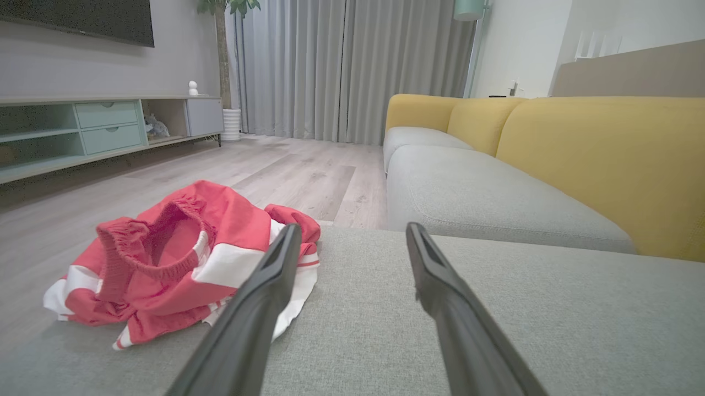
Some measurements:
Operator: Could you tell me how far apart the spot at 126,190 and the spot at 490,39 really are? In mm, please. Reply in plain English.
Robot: The distance from the spot at 126,190 to the spot at 490,39 is 3336 millimetres.
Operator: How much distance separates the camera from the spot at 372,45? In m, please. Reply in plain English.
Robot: The spot at 372,45 has a depth from the camera of 3.263 metres.
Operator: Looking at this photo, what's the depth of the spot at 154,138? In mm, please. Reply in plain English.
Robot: The camera is separated from the spot at 154,138 by 2108 millimetres.
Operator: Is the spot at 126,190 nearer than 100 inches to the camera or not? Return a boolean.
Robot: true
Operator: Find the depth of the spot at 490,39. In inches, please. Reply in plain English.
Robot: From where the picture was taken, the spot at 490,39 is about 104.1 inches away.
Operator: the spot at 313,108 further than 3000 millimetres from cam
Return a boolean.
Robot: true
